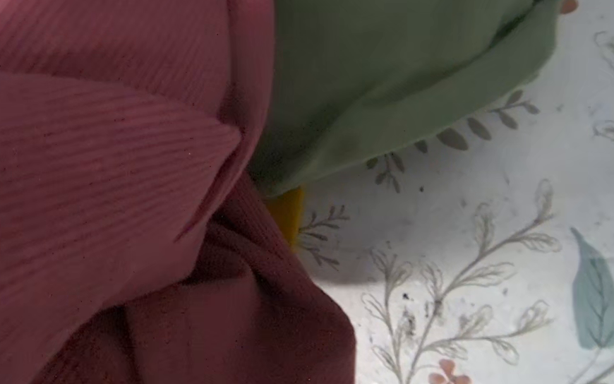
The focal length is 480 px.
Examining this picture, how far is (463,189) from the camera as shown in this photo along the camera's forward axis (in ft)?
0.585

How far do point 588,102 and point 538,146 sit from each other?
0.062 ft

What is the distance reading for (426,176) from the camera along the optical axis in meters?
0.181

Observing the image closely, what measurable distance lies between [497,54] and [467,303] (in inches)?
3.18

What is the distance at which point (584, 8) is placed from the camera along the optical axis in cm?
17.0

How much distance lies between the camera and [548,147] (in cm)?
17.2

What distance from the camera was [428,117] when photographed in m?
0.140

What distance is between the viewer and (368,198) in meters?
0.185

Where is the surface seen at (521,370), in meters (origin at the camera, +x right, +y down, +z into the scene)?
(0.069, 0.055, 0.173)

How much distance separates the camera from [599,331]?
0.169 meters

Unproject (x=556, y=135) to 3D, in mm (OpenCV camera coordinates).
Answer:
(79, -18, 172)

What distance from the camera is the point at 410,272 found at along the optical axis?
7.16 inches

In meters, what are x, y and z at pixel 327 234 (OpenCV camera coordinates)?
(0.006, 0.015, 0.189)

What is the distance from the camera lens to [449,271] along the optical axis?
0.586 ft

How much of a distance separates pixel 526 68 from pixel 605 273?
6.9cm
